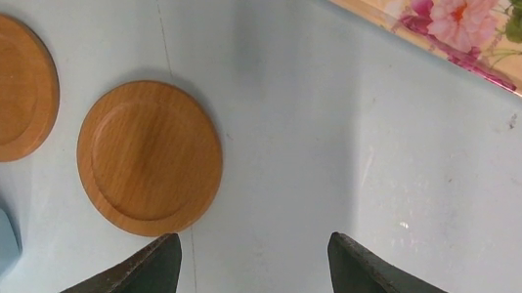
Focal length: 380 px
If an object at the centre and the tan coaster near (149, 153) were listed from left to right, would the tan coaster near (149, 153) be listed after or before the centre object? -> before
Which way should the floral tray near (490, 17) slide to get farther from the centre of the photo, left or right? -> right
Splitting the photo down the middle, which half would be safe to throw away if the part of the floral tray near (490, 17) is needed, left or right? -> left
